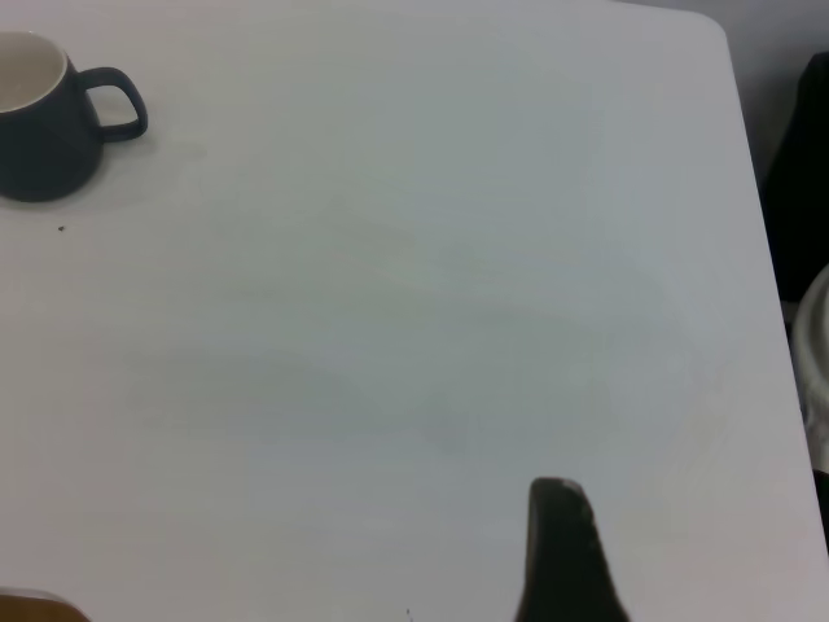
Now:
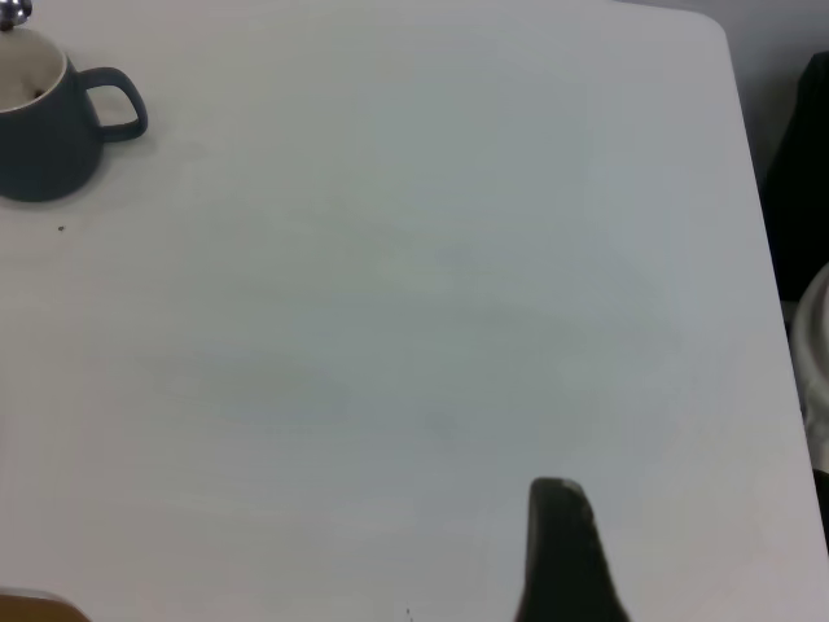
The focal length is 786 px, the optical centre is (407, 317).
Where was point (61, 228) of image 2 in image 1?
[61, 228]
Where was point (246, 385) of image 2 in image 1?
[246, 385]
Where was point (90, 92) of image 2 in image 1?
[90, 92]
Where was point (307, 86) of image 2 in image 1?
[307, 86]
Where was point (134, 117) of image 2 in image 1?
[134, 117]
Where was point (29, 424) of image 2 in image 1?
[28, 424]
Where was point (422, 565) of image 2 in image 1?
[423, 566]
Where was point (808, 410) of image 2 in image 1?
[809, 410]
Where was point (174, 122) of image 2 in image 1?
[174, 122]
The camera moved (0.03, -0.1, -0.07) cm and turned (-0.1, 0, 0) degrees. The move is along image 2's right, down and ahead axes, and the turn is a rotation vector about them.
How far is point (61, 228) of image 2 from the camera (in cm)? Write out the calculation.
Same point in image 1: (61, 228)
Lens distortion: small
Corrected for the turn = (61, 228) rotated by (0.1, 0, 0) degrees = (61, 227)
Parallax in y = 227 − 228 = -1 px, too small to triangulate
Depth ≈ 55.2 cm
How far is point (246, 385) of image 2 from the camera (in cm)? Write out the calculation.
Same point in image 1: (246, 385)
Lens distortion: small
Corrected for the turn = (246, 385) rotated by (0.1, 0, 0) degrees = (246, 384)
Parallax in y = 384 − 385 = -1 px, too small to triangulate
Depth ≈ 50.2 cm
